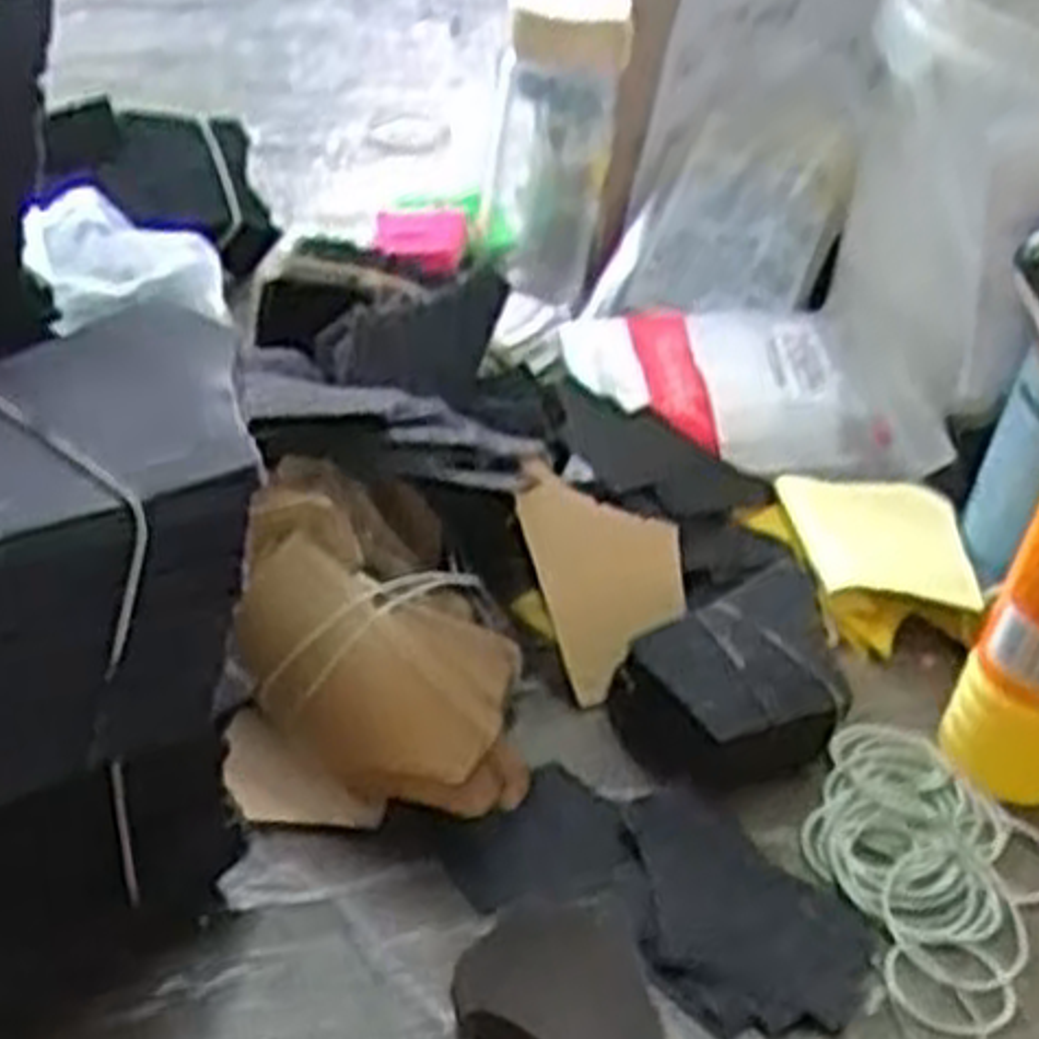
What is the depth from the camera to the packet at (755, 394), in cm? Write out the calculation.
Opposite edges: (558, 332), (952, 458)
Real size across the line of sight ≈ 19.5 cm
Apparent size = √((952 - 558)² + (458 - 332)²) = 414 px
Focal length ≈ 1630 px
Depth = focal length · real size / apparent size = 1630 · 19.5 / 414 = 76.8 cm
